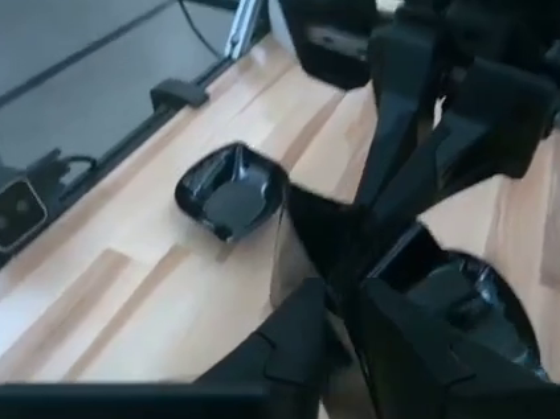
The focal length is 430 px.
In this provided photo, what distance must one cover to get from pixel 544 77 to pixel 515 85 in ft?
0.04

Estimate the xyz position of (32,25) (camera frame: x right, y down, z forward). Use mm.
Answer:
(-1311, -977, 2343)

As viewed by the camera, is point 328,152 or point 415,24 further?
point 328,152

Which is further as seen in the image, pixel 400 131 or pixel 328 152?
pixel 328 152

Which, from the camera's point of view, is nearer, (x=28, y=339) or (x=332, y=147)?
(x=28, y=339)

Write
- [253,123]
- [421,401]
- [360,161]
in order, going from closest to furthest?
1. [421,401]
2. [360,161]
3. [253,123]

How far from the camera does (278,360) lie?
2.48 inches

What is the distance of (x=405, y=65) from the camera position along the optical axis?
0.16m

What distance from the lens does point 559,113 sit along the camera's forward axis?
0.490ft

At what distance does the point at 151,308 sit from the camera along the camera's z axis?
0.29 m

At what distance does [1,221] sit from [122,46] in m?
2.21

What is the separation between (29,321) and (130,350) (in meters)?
0.07

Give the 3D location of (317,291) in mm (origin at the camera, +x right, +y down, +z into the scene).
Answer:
(8, 18, 94)

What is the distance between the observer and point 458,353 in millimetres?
63

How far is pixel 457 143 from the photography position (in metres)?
0.15

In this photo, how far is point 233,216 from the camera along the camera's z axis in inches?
13.40

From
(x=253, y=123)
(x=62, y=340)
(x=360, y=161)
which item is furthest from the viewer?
(x=253, y=123)

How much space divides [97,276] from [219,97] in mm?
239

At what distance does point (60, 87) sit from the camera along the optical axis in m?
1.98

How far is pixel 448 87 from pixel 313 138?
25.8cm

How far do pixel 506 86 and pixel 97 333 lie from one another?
270 mm

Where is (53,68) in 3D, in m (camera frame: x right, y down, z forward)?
(-1.072, -0.673, 2.090)

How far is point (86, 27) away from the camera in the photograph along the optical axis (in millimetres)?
2365
